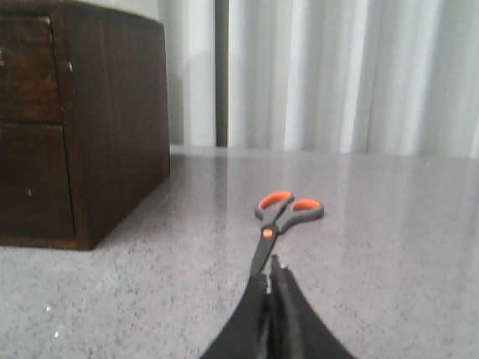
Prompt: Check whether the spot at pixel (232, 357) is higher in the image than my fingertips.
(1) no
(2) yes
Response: 1

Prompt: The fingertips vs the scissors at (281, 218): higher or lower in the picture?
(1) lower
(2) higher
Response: 1

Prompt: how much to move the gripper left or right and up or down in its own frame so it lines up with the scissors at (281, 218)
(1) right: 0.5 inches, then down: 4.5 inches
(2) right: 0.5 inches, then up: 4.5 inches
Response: 1

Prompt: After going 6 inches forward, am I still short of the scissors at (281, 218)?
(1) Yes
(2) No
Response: 1

